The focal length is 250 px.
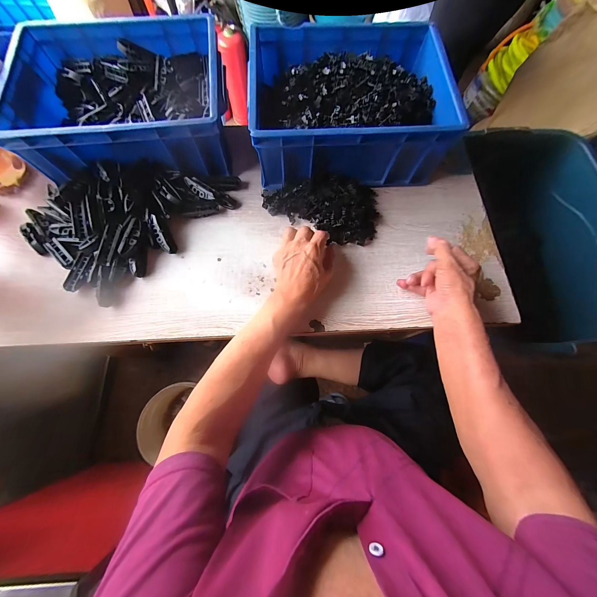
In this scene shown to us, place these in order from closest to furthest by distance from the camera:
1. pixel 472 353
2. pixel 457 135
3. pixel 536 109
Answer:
pixel 472 353 < pixel 457 135 < pixel 536 109

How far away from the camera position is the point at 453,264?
0.349 meters

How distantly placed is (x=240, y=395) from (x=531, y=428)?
343 mm

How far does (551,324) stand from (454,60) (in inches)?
38.92

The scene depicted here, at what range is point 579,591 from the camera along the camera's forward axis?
0.185 metres

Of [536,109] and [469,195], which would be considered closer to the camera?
[469,195]

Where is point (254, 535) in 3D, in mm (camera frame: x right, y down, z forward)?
(-39, 210, 224)

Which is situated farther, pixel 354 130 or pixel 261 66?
pixel 261 66

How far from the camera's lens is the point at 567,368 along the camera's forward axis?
973mm

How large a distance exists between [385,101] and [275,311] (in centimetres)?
39.4

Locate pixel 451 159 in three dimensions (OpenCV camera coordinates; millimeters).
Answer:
(313, -285, 517)

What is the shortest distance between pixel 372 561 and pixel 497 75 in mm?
2484

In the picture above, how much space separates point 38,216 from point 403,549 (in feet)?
2.310

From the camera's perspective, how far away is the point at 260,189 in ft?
1.618

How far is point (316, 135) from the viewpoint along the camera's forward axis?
0.385 meters

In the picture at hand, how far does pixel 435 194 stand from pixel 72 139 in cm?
63.2

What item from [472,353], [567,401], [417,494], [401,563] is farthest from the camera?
[567,401]

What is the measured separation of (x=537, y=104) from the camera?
3.822 ft

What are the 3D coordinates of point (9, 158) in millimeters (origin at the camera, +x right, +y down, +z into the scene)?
(-525, -254, 459)

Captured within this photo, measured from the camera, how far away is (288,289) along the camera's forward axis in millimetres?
389

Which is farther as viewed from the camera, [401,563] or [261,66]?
[261,66]

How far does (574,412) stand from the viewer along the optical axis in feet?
3.211

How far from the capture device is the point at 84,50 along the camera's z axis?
471mm
